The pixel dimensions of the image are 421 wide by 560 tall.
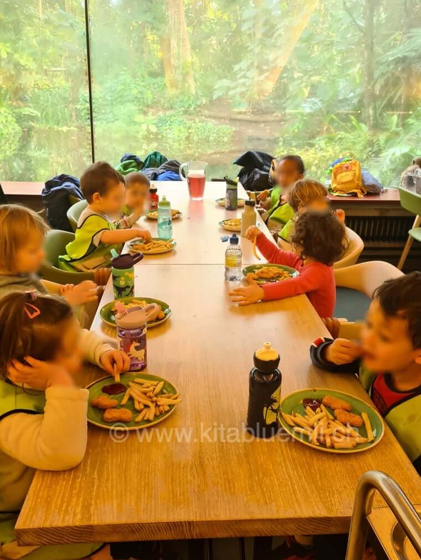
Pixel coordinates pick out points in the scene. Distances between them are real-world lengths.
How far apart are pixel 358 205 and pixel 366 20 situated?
1512mm

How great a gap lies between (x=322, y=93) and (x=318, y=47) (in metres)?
0.36

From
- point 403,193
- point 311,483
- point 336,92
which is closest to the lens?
point 311,483

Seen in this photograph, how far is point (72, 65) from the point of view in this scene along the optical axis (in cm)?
427

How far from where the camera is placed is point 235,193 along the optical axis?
297cm

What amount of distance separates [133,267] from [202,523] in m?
1.04

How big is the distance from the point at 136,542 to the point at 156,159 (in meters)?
3.59

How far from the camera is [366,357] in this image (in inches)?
48.6

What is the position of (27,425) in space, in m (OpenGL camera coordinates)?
(-0.35, -0.28, -1.01)

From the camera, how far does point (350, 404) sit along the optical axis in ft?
3.79

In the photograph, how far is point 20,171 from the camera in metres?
4.55

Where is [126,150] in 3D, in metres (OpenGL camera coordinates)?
(-0.71, 1.10, -4.57)

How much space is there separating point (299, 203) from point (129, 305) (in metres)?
1.24

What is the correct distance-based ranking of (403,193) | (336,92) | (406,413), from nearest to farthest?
1. (406,413)
2. (403,193)
3. (336,92)

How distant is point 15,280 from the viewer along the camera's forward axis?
63.3 inches

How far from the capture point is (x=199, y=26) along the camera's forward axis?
4.31 meters

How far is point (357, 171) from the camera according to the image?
4.34m

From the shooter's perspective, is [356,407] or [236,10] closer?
[356,407]

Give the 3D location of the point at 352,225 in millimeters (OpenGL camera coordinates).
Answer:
(1173, 454, -4411)

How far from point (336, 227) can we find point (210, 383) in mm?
838

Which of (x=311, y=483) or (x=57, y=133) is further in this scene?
(x=57, y=133)

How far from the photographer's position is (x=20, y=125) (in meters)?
4.38

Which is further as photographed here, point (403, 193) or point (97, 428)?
point (403, 193)
